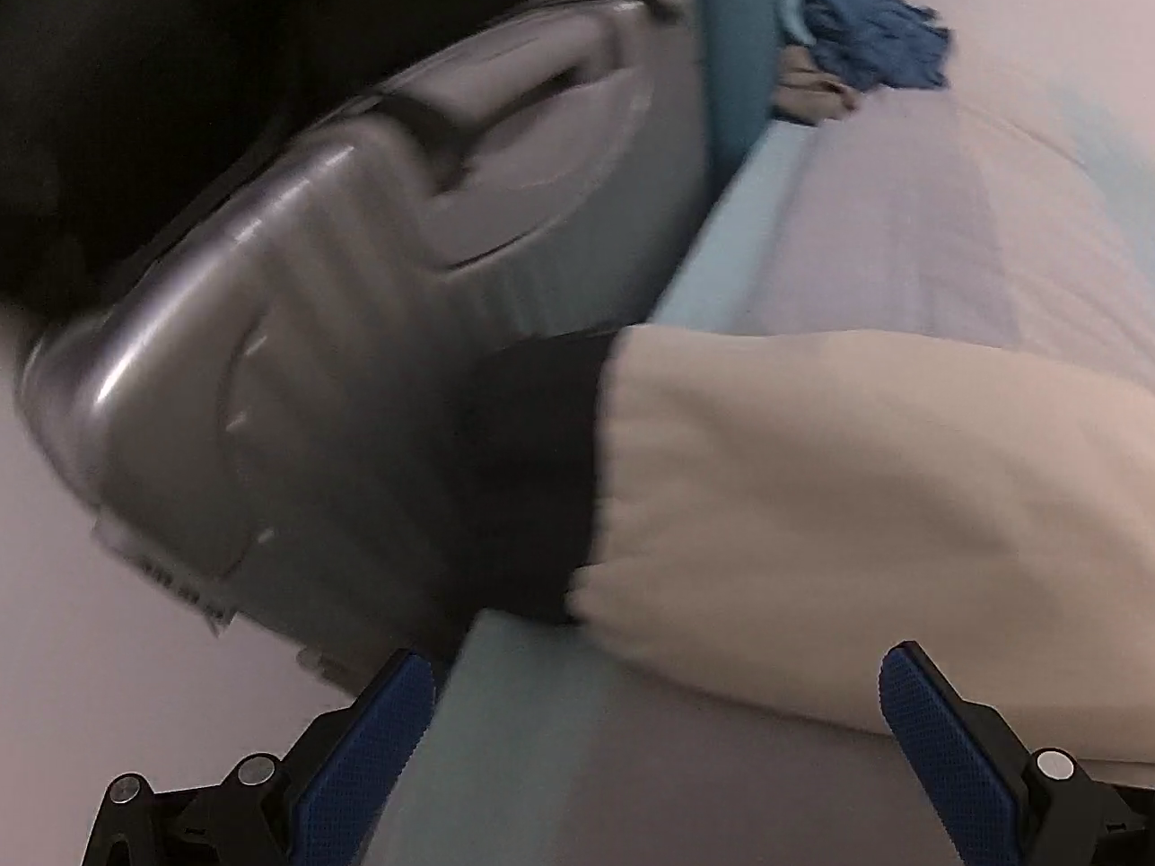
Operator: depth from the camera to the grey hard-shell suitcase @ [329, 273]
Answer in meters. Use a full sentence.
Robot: Looking through the camera, the grey hard-shell suitcase @ [329, 273] is about 0.128m away.
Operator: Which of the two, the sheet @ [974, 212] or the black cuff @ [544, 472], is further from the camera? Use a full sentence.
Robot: Ranking the sheet @ [974, 212] and the black cuff @ [544, 472] by depth, the farther comes out as the sheet.
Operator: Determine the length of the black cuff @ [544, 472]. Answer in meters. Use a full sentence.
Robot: The physical length of the black cuff @ [544, 472] comes to roughly 0.100m.
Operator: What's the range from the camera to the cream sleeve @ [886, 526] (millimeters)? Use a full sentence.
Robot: The depth of the cream sleeve @ [886, 526] is 150mm.
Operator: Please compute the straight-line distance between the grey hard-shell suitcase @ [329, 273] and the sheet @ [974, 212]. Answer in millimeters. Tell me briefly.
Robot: Straight-line distance, the grey hard-shell suitcase @ [329, 273] to the sheet @ [974, 212]: 394mm.
